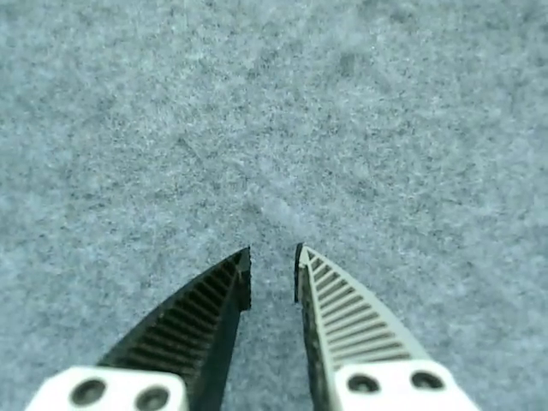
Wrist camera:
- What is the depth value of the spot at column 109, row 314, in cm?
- approximately 13.2 cm
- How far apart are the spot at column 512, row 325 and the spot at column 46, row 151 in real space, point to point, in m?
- approximately 0.170 m
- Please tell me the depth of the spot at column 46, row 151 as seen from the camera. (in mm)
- approximately 136 mm
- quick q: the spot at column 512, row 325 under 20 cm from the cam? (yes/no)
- yes
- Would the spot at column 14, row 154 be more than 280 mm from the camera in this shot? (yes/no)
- no
